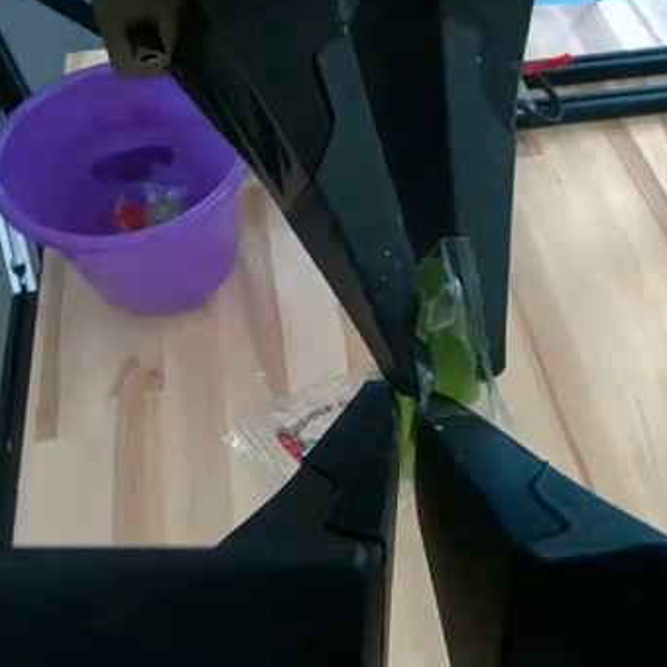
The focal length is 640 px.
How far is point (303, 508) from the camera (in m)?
0.065
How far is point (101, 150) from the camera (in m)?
0.481
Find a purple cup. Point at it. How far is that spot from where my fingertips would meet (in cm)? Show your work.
Where the fingertips would meet: at (417, 419), depth ≈ 10.9 cm
Purple cup: at (109, 122), depth ≈ 47.2 cm
Forward = object depth − fingertip depth = 47.2 − 10.9 = 36.3 cm
Right of the fingertips ≈ -19.2 cm
Down from the fingertips ≈ -15.7 cm
Distance = √(forward² + right² + down²) = √(36.3² + (-19.2)² + (-15.7)²) = 44.0 cm
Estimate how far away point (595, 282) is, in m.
0.513
